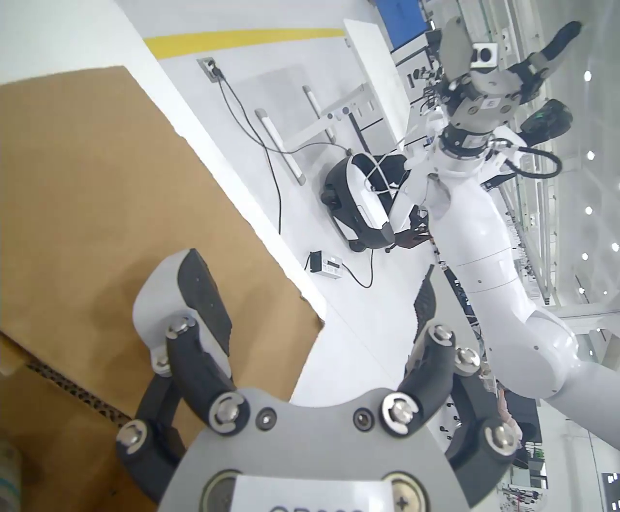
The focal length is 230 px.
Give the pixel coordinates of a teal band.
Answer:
(9,485)

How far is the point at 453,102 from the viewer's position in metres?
0.257

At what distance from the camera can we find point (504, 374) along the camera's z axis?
34.4cm

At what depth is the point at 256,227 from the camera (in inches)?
14.93

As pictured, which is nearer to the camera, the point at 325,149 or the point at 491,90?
the point at 491,90

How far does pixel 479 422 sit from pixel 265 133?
1470mm

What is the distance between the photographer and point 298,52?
1807mm

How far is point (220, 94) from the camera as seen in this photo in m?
1.060

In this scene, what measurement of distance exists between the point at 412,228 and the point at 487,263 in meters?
2.033

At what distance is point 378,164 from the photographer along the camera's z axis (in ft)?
6.395

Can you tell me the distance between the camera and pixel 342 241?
1.816 meters

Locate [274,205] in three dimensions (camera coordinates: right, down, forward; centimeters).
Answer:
(-20.5, -25.7, 117.6)

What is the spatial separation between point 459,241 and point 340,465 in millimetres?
381

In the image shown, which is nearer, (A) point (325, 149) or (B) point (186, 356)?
(B) point (186, 356)

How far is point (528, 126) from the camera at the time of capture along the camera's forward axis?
3.807 feet

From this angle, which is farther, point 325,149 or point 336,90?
point 336,90

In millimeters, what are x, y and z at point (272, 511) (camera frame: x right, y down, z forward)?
(-9, 52, 44)

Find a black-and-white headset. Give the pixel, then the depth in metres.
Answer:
(361, 204), 1.590 metres

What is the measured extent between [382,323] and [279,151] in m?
1.608
